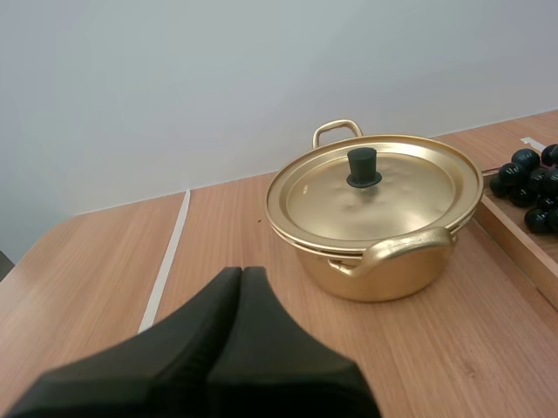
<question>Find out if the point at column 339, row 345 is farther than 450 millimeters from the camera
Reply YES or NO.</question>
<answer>NO</answer>
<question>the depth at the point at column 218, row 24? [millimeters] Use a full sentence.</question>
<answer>The camera is separated from the point at column 218, row 24 by 390 millimeters.</answer>
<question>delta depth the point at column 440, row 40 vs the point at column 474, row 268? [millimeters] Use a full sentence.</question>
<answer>Behind the point at column 474, row 268, at a greater camera distance, sits the point at column 440, row 40, by 135 millimeters.</answer>
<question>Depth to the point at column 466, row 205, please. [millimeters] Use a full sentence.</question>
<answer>Looking through the camera, the point at column 466, row 205 is about 228 millimeters away.</answer>
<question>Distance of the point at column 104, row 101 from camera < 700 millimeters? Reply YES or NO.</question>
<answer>YES</answer>
